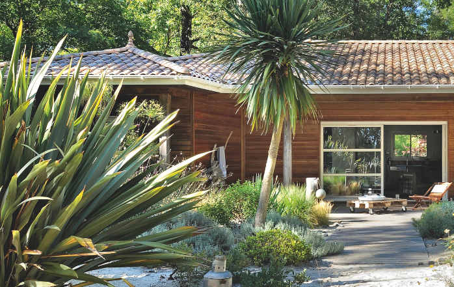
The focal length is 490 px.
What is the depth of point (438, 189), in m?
11.172
